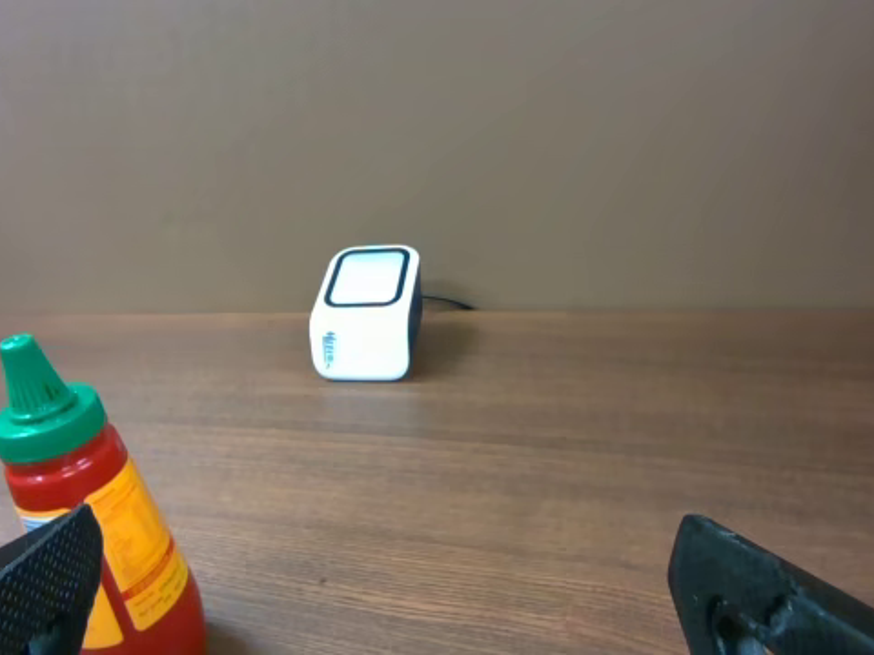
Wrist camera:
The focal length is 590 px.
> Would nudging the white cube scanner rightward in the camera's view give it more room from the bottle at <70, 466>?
Yes.
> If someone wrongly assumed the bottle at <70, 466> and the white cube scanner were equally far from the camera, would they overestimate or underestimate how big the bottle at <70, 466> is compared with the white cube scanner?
Overestimate.
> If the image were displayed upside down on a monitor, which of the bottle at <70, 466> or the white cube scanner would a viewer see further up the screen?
The bottle.
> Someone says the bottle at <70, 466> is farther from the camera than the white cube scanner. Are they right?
No.
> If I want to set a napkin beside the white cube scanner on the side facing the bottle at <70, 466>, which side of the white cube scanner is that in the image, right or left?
Left.
